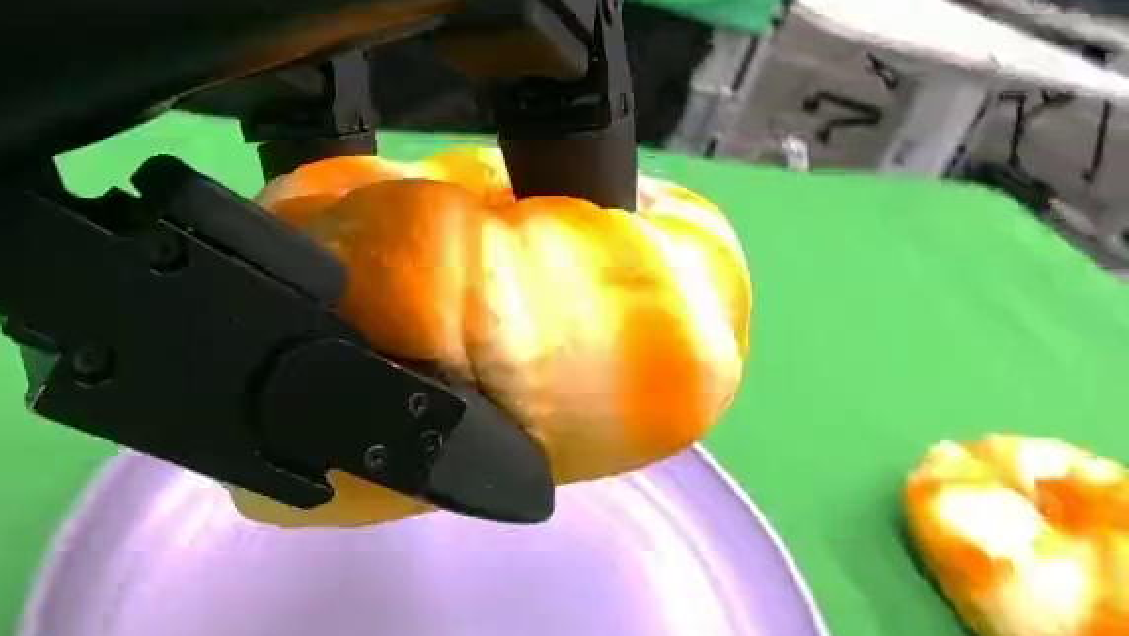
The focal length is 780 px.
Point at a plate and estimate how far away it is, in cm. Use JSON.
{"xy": [658, 573], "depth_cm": 23.4}
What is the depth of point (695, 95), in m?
0.903
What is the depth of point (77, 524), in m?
0.183
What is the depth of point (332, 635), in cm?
19.6
